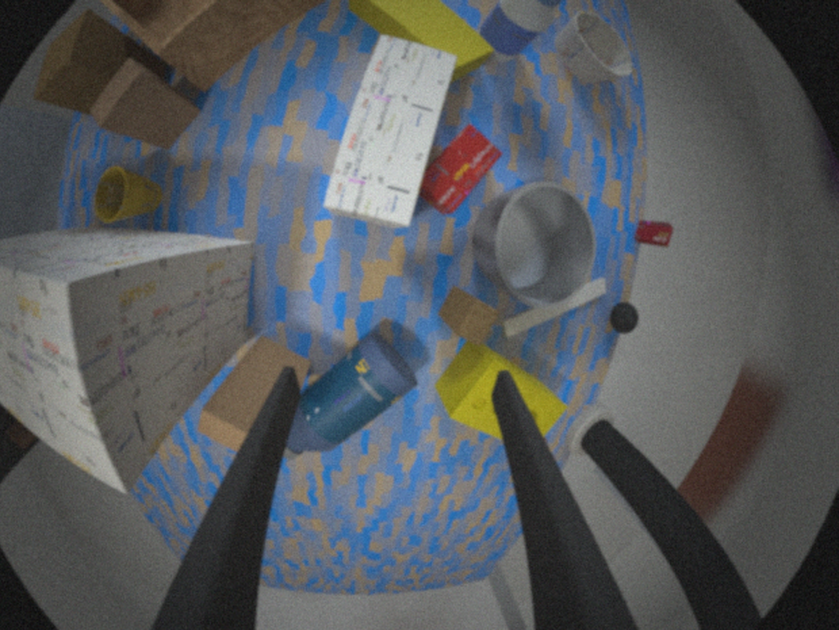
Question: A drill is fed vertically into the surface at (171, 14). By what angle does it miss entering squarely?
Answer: 0 deg

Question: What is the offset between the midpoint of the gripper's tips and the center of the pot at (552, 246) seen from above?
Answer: 15 cm

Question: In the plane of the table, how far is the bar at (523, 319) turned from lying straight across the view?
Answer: 18 deg

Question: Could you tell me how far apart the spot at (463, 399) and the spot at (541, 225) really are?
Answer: 18 cm

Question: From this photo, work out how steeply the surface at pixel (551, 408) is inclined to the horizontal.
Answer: 1 deg

